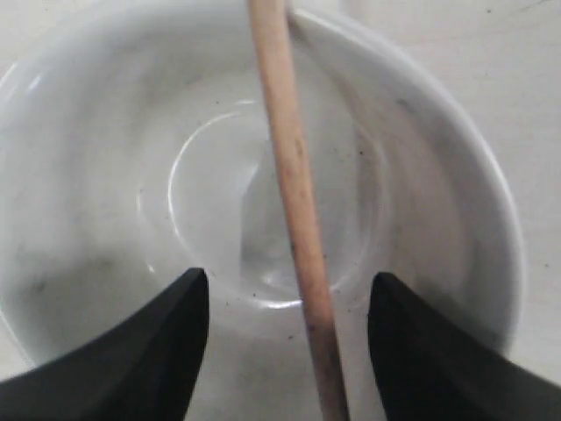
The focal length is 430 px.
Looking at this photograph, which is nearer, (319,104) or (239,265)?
(319,104)

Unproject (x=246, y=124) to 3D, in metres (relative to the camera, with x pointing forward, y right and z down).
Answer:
(0.133, -0.010, -0.021)

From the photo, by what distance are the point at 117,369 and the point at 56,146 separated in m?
0.08

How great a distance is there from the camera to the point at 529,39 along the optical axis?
11.5 cm

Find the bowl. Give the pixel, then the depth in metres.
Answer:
[88,175], 0.134 metres

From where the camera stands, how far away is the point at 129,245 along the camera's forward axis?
0.15m

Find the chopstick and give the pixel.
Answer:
(294, 202)

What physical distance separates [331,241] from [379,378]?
0.141 feet

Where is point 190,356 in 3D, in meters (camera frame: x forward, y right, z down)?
(0.100, -0.021, 0.038)

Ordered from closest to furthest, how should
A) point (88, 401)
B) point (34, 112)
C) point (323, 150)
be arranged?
point (88, 401) → point (34, 112) → point (323, 150)

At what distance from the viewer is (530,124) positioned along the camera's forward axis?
0.12 meters

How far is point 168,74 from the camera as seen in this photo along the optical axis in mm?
116

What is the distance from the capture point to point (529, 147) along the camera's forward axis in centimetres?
12.4

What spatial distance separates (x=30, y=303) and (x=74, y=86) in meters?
0.06

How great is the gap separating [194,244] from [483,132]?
99mm

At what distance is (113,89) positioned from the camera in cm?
11.4

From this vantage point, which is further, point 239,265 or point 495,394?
point 239,265

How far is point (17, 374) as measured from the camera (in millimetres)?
207

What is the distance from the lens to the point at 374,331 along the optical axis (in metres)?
0.11
